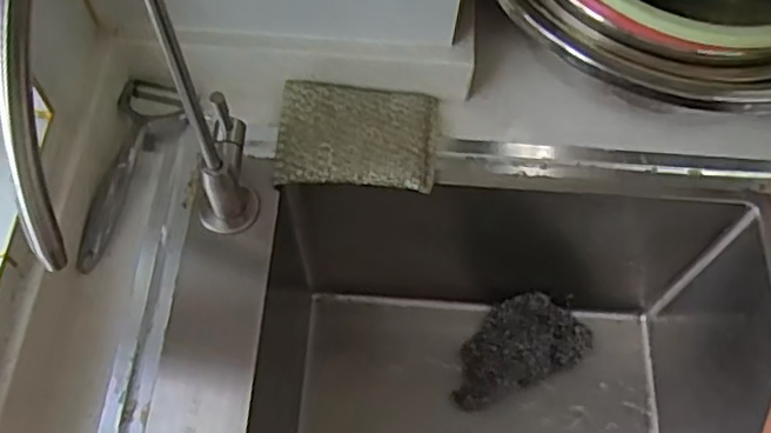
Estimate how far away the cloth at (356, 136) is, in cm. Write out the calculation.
Edge pixels: (277, 130), (439, 140)
True size ~ 12.0 cm
Apparent size = sqrt((439 - 277)**2 + (140 - 130)**2) = 162 px
Focal length ~ 730 px
Distance from the camera = focal length * true size / apparent size = 730 * 12.0 / 162 = 54.1 cm
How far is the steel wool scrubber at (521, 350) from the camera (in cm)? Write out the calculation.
Edge pixels: (451, 396), (592, 331)
True size ~ 14.5 cm
Apparent size = sqrt((592 - 451)**2 + (396 - 331)**2) = 155 px
Distance from the camera = focal length * true size / apparent size = 730 * 14.5 / 155 = 68.3 cm
